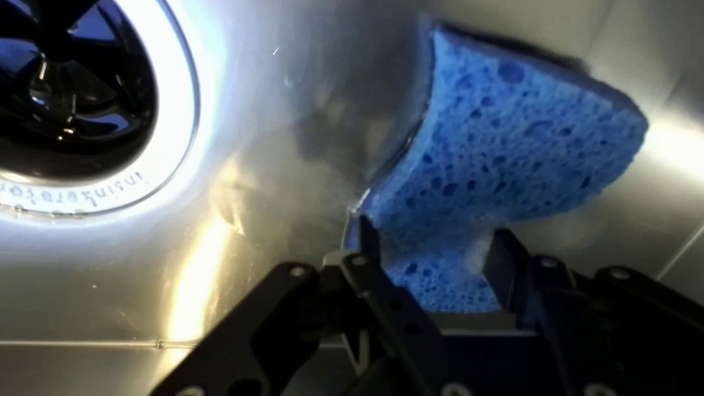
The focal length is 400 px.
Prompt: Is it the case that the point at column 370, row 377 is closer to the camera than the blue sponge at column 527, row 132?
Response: Yes.

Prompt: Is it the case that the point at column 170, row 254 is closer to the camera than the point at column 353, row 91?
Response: No.

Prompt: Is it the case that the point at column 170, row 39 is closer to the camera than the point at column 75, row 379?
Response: Yes.

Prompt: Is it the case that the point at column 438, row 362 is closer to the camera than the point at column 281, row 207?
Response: Yes.

